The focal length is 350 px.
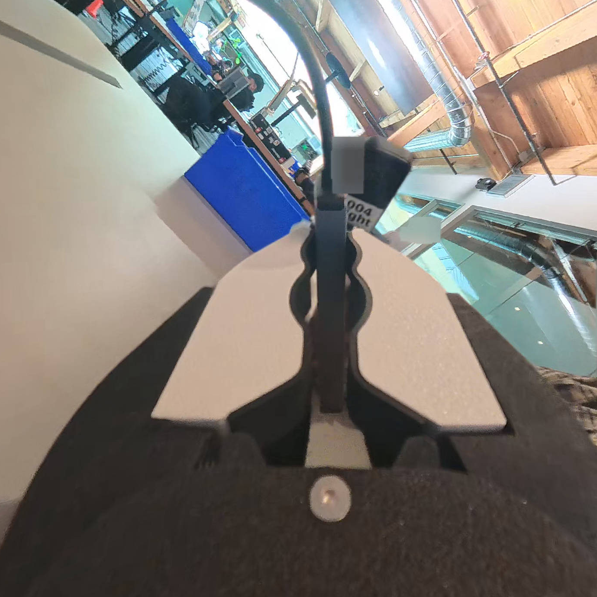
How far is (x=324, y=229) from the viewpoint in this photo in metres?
0.116

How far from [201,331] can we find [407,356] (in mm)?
47

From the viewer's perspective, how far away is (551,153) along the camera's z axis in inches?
140.88

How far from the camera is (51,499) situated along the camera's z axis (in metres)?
0.060

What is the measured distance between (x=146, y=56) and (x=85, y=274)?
4.433m

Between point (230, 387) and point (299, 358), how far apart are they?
0.015m

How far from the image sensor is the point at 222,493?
5.5cm

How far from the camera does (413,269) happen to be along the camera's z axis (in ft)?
0.327

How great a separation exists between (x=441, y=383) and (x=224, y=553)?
46 millimetres

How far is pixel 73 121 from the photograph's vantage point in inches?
13.52

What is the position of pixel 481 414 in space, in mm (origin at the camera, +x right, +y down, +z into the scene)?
(35, 21, 65)

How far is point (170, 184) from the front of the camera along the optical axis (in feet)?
1.520

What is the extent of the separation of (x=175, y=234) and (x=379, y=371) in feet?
1.123

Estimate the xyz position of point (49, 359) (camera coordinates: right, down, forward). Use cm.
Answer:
(-10.9, 2.5, 17.2)

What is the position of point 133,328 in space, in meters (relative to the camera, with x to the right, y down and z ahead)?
(-0.099, 0.016, 0.229)

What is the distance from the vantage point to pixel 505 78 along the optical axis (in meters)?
3.303

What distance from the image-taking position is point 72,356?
0.599ft

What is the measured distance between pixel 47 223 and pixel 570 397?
53.0 cm
